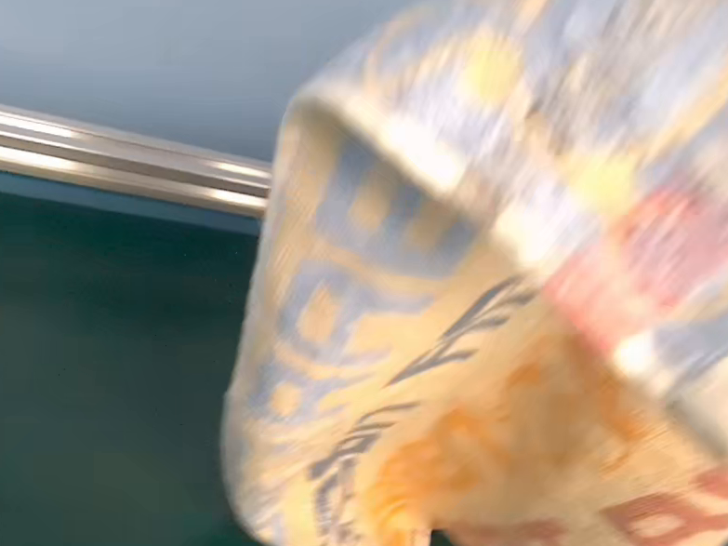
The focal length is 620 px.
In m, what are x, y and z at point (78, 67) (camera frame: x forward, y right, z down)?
(0.457, -0.215, -0.145)

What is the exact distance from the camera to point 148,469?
37.3 centimetres

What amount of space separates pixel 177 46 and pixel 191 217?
0.412ft

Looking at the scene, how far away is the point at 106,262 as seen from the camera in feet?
1.496

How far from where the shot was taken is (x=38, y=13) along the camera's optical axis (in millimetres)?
421

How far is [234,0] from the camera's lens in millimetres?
465

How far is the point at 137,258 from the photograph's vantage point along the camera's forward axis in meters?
0.473

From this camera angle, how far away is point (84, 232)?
463mm

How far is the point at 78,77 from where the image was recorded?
0.463m

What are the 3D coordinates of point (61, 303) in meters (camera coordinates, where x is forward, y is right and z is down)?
(0.414, -0.216, 0.019)

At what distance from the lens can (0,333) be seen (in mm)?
376

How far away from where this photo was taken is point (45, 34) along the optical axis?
0.433m

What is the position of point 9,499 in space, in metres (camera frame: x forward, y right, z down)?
(0.316, -0.206, 0.123)
